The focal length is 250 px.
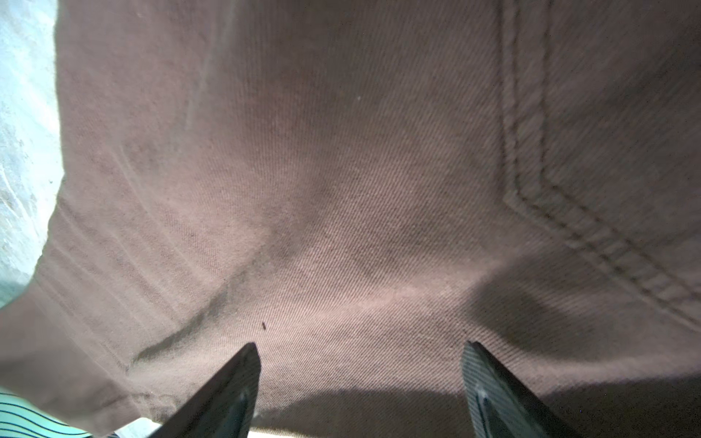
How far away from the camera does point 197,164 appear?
0.130m

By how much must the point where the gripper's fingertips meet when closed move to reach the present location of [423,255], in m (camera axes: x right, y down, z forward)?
(0.027, -0.035, 0.006)

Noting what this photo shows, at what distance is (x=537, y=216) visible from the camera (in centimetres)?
7.9

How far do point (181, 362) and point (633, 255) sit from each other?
0.306m

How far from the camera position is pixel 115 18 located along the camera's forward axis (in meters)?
0.113

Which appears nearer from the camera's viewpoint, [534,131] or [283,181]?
[534,131]

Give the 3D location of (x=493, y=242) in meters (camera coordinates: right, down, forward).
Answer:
(0.048, 0.009, 0.088)

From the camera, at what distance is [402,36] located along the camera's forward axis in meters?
0.077

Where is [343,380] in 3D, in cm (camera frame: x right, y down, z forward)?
(-1.1, 9.9, 15.8)

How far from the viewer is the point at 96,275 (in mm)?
231

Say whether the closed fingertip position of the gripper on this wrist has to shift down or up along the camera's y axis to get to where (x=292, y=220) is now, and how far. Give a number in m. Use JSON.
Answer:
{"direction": "up", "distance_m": 0.049}

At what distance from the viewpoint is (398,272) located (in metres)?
0.109

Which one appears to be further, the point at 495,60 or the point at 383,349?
the point at 383,349

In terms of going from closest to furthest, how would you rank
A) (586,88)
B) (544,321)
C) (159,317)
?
(586,88) < (544,321) < (159,317)

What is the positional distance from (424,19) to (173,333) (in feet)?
0.918

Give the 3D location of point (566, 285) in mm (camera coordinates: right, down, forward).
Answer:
(70, 22, 83)

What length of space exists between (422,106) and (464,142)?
0.70 inches

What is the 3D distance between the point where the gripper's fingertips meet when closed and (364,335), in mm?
46

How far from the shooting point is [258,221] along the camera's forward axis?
0.426ft

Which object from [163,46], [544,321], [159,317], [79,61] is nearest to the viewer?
[544,321]

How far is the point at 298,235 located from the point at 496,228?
0.285 feet

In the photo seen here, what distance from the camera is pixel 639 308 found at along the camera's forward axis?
0.075 metres

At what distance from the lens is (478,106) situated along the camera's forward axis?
0.076m

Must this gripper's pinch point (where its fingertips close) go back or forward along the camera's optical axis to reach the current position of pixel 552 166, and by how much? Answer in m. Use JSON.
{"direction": "back", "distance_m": 0.021}

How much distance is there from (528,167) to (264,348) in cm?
18.2

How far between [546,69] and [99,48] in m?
0.194
